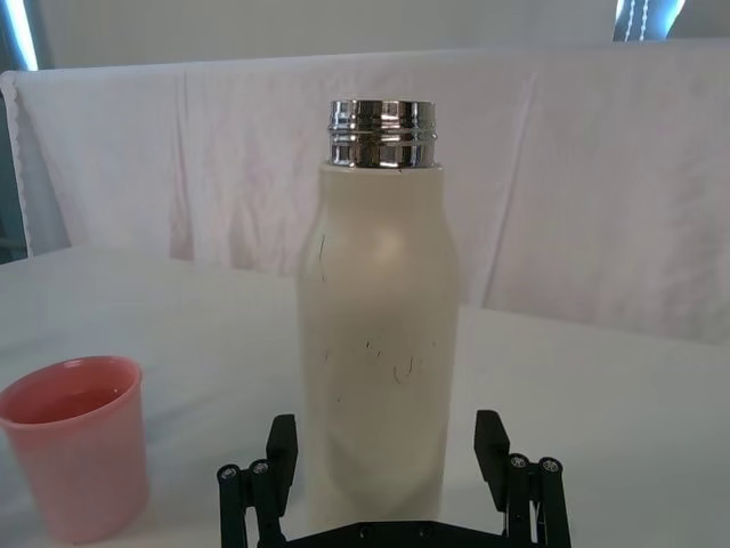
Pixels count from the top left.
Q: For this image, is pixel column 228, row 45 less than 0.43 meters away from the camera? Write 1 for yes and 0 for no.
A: 0
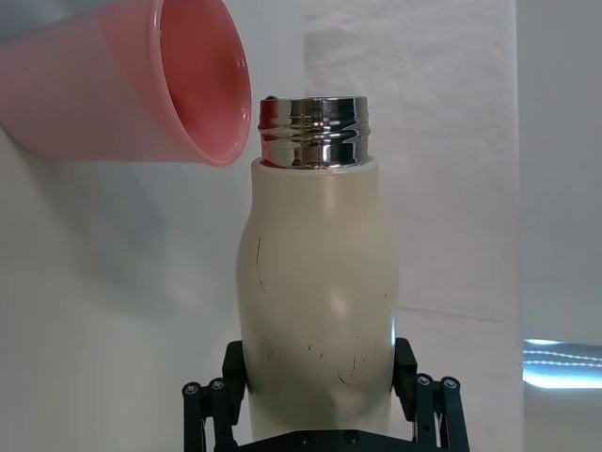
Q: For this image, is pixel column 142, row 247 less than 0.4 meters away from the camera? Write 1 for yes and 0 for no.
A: 1
